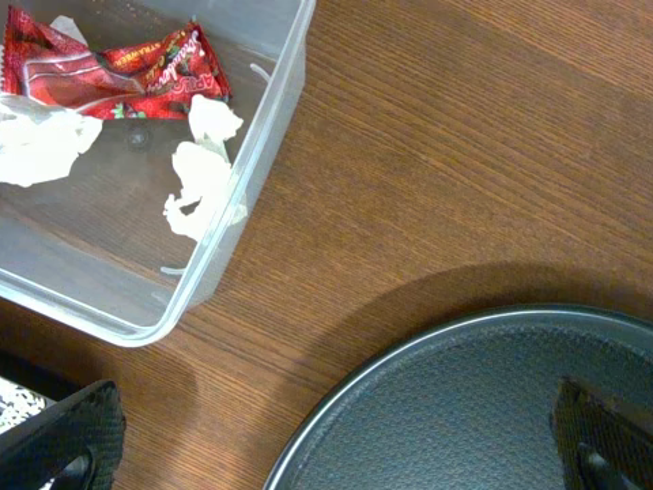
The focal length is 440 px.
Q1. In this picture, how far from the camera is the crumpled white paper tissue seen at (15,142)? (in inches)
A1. 10.3 inches

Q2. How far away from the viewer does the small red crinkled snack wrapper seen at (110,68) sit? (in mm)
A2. 270 millimeters

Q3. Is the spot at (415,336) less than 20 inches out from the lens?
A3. yes

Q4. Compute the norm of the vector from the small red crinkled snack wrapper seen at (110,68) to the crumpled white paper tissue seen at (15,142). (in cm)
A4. 7.0 centimeters

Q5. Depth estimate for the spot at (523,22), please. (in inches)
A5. 11.4 inches

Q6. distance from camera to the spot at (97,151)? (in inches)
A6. 11.7 inches

